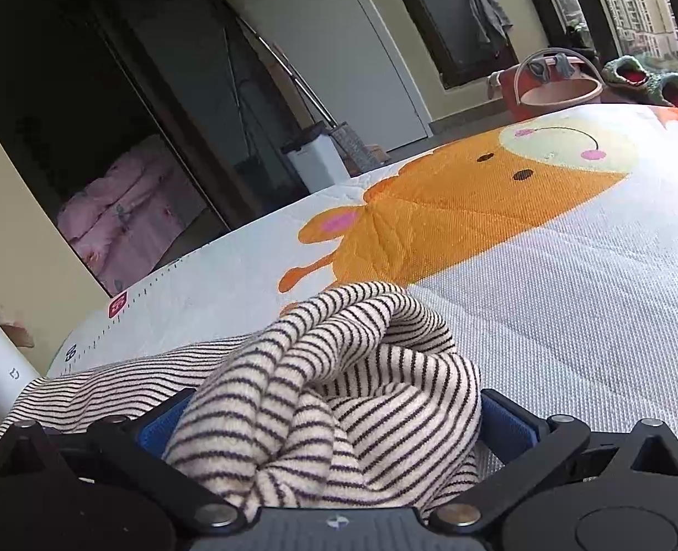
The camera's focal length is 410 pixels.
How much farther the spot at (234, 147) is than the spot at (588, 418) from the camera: 1.96 m.
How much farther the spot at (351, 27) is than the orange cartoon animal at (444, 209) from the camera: 1.61 m.
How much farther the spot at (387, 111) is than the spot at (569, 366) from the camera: 1.98 m.
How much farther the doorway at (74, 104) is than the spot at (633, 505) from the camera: 1.62 m.
